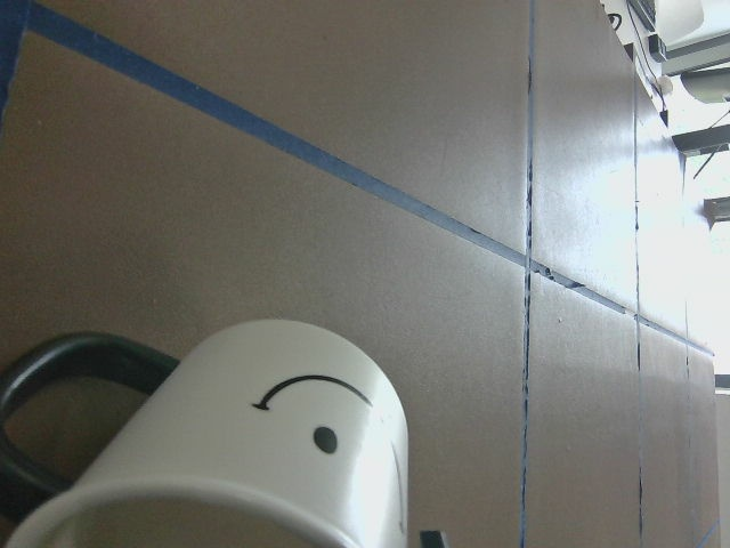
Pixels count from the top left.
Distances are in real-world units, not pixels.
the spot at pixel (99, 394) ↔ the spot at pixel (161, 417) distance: 72 mm
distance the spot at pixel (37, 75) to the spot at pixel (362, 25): 186 mm
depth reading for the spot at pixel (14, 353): 162 mm
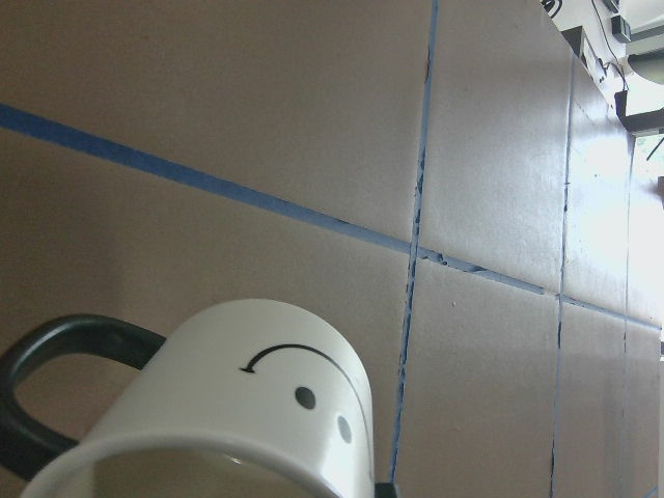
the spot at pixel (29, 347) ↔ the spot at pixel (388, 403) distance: 311 mm
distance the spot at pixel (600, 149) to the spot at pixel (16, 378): 951 mm
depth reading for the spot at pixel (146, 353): 172 mm
